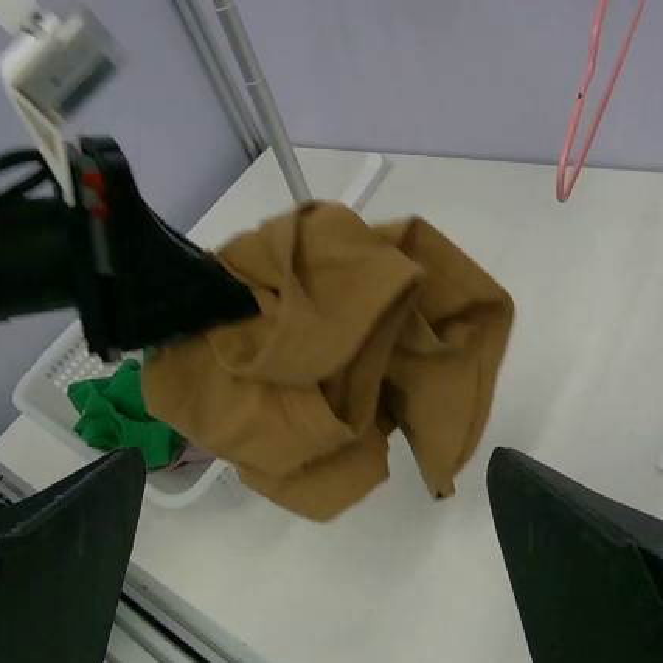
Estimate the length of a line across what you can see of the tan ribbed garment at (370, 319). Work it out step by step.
Physical size ≈ 19.1 cm
Endpoints: (258, 491), (432, 226)
Apparent size = √((432 - 258)² + (491 - 226)²) = 317 px
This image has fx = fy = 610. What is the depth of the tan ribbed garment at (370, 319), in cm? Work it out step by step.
Depth = focal length · physical size / apparent size = 610 · 19.1 / 317 = 36.8 cm
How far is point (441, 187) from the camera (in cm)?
86.5
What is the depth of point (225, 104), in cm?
105.7
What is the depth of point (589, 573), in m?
0.095
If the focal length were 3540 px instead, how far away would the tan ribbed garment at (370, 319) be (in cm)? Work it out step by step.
Depth = focal length · physical size / apparent size = 3540 · 19.1 / 317 = 213.3 cm
